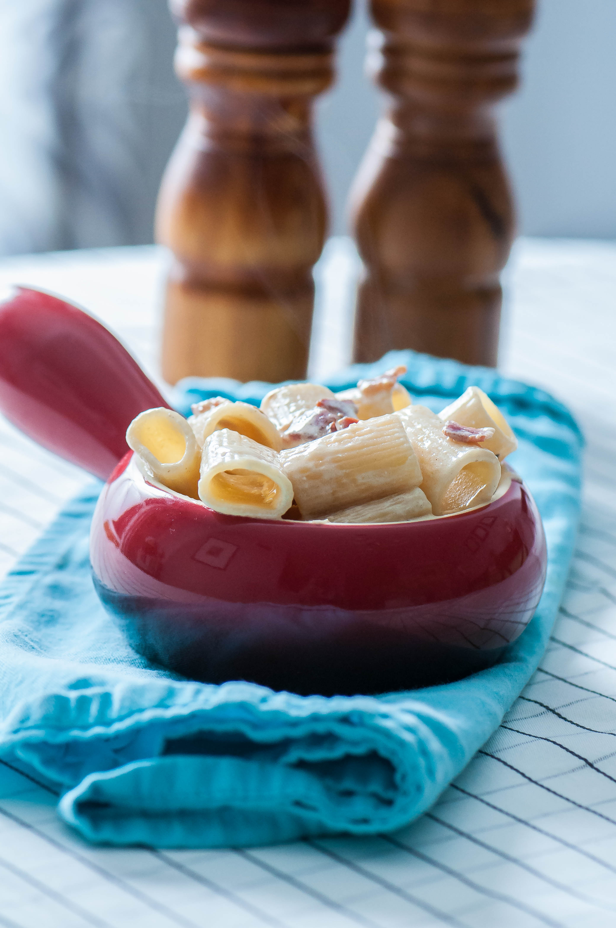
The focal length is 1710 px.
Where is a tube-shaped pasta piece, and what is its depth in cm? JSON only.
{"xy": [351, 466], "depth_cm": 39.4}
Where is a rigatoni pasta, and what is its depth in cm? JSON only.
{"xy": [330, 453], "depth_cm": 39.5}
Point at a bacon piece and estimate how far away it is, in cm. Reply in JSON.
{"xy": [317, 423], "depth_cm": 41.8}
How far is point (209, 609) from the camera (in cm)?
39.1
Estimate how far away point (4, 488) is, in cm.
53.9
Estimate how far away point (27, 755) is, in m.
0.37
